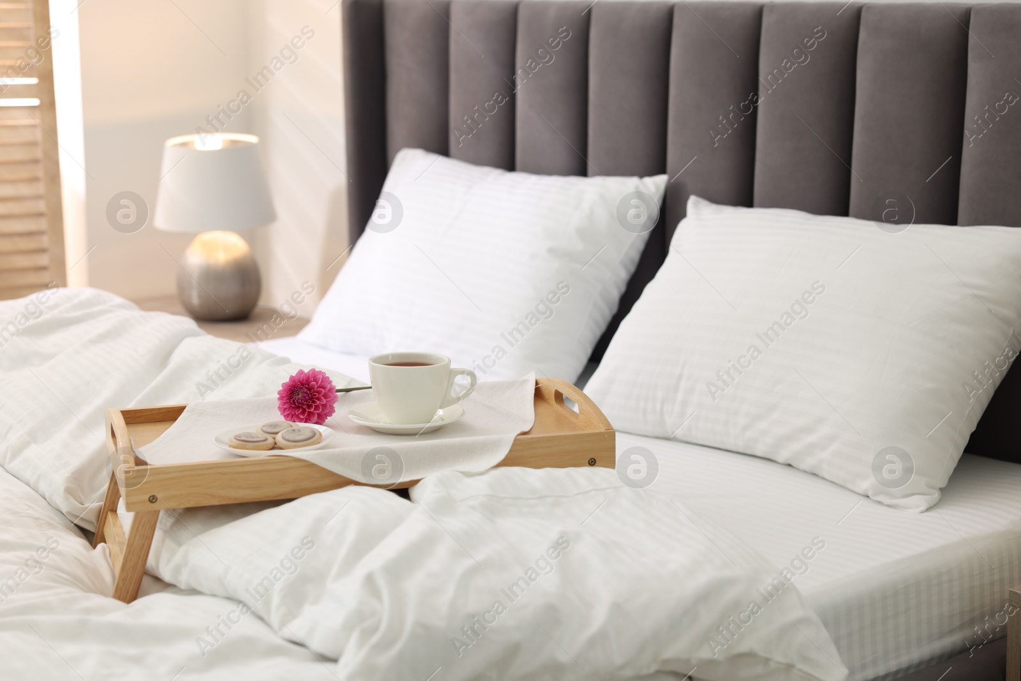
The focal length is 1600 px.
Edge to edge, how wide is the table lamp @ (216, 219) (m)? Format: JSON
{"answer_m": 0.24}
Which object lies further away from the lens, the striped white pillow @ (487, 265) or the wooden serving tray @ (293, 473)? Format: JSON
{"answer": "striped white pillow"}
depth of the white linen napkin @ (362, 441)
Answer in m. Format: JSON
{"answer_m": 1.74}
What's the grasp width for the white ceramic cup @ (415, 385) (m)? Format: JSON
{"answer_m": 0.08}
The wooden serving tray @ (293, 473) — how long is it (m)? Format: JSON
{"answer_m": 0.53}
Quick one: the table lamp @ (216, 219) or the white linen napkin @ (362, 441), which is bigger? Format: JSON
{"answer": "white linen napkin"}
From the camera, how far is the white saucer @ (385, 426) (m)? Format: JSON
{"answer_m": 1.75}
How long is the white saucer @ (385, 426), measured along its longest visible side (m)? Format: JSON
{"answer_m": 0.12}
